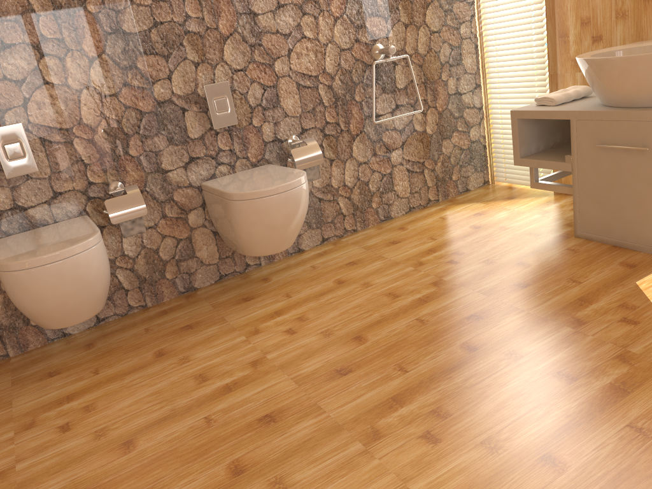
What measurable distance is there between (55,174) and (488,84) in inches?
96.2

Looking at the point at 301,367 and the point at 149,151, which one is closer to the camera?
the point at 301,367

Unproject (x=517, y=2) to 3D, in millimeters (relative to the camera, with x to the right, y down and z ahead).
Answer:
(1037, -1306, 3051)

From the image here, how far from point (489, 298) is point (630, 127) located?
856 millimetres

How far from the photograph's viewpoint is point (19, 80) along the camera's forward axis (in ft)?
7.24

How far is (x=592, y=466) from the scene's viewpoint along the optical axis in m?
1.30

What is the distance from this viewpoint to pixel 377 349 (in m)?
1.94

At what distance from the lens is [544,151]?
2732 mm

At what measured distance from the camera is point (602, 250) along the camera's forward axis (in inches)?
93.6

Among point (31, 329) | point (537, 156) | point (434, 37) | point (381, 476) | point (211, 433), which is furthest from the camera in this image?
point (434, 37)

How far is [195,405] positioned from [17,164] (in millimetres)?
1241

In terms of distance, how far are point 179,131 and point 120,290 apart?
769mm

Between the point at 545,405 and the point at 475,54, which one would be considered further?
the point at 475,54

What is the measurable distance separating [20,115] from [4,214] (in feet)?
1.31

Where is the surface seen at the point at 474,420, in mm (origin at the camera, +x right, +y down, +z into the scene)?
(397, 472, 1515)

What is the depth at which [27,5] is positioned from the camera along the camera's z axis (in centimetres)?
217

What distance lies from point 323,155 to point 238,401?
1.52 metres

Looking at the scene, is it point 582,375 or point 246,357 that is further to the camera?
point 246,357

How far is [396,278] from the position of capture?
248 cm

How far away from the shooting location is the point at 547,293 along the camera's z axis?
6.92 feet

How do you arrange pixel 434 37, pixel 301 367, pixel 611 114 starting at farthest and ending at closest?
pixel 434 37 → pixel 611 114 → pixel 301 367

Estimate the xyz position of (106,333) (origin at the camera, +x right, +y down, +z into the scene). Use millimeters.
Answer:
(-965, 392, 2476)

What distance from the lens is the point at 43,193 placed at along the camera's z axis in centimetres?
233
